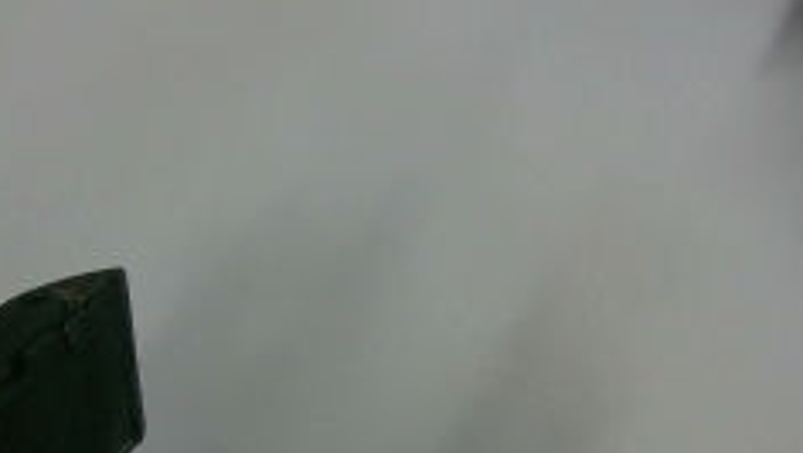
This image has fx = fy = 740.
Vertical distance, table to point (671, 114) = 0.0 cm
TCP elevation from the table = 10.6 cm
